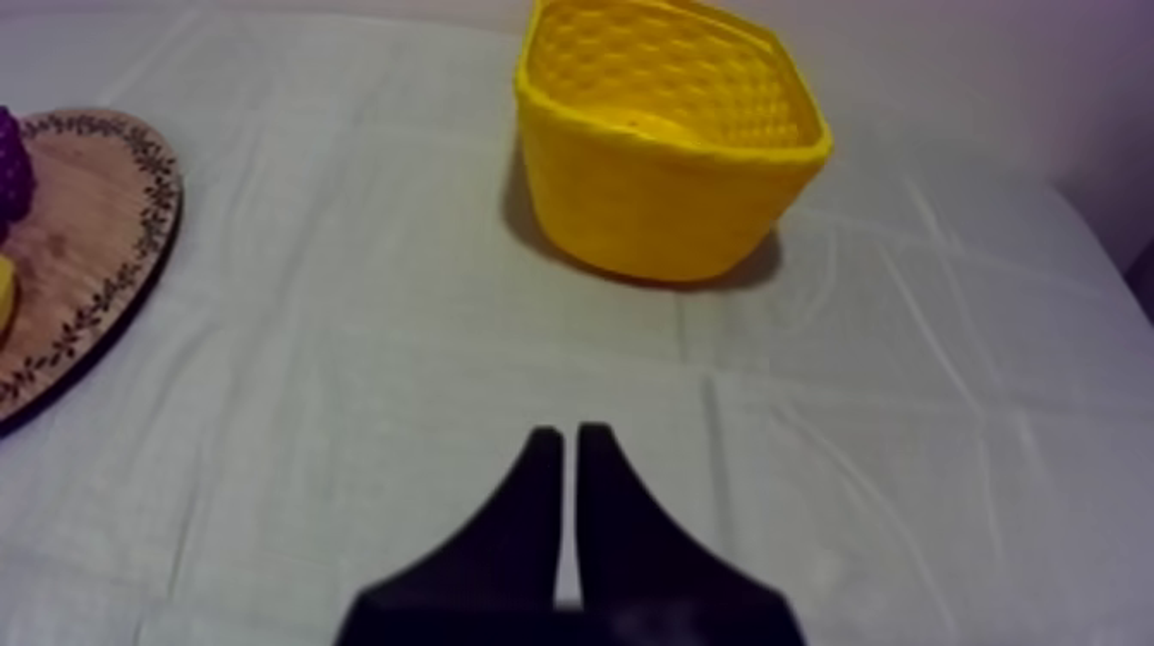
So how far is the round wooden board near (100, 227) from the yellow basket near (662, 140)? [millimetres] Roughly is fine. 332 millimetres
